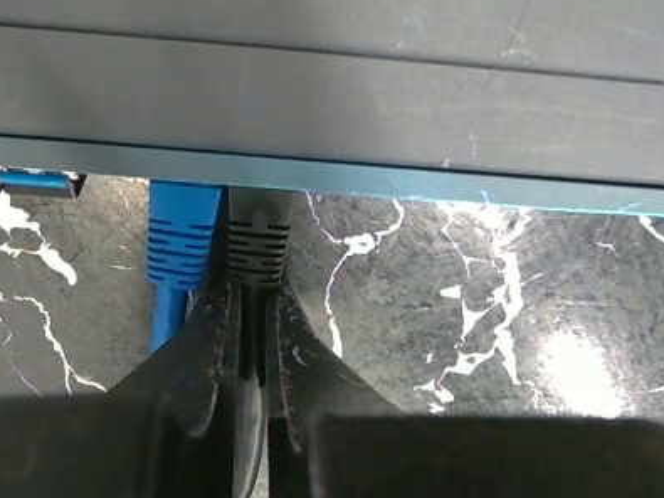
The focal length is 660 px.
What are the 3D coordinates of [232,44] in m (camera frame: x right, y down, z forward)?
(-0.013, -0.027, 0.086)

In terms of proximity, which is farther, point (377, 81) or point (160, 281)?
point (160, 281)

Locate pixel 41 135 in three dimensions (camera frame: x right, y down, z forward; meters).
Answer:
(-0.041, -0.016, 0.088)

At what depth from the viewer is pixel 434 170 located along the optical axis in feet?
0.32

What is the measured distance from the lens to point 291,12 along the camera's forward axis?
0.277 ft

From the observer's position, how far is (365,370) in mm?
92

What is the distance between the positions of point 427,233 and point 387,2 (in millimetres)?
73

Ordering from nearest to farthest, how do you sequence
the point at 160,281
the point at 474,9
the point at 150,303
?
the point at 474,9 → the point at 160,281 → the point at 150,303

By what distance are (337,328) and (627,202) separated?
0.08 m

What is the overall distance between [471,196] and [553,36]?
25mm

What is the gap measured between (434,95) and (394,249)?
0.06m

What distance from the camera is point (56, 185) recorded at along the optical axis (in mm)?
98

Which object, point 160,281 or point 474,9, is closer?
point 474,9

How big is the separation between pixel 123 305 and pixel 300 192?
1.94 inches

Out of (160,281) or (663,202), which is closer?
(663,202)

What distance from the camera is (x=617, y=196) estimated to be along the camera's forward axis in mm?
102

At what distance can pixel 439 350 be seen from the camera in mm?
165

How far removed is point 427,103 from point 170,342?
5.2 cm

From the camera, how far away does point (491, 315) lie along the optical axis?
0.16 metres

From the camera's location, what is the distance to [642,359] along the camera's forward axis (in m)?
0.17

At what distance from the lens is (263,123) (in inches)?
3.57

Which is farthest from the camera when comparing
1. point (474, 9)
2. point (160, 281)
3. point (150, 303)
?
point (150, 303)

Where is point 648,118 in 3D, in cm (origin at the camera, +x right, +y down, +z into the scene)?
(4.5, -1.9, 9.7)
